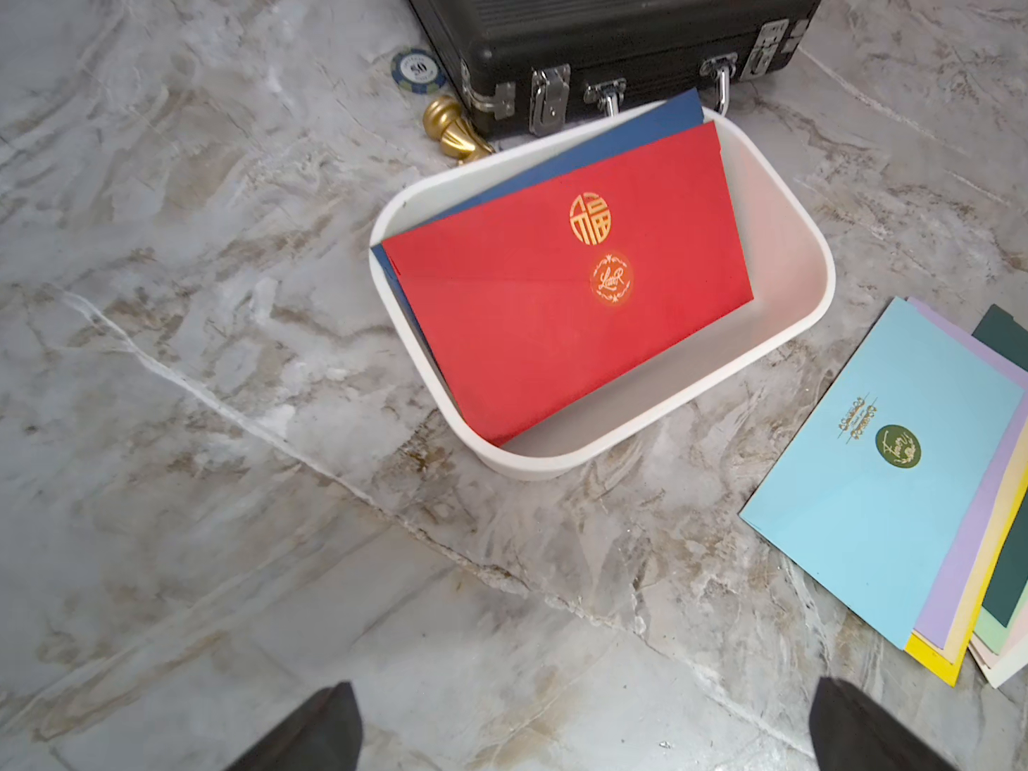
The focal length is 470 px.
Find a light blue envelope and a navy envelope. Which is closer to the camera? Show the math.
Light blue envelope: pixel (891, 483), depth: about 31.4 cm
Navy envelope: pixel (649, 124), depth: about 27.4 cm
Compare the depths: 27.4 < 31.4
Closer to the camera: navy envelope
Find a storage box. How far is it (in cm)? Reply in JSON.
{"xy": [788, 241], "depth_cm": 29.5}
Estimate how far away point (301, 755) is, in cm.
7.7
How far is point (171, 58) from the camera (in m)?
0.309
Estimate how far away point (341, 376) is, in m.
0.269
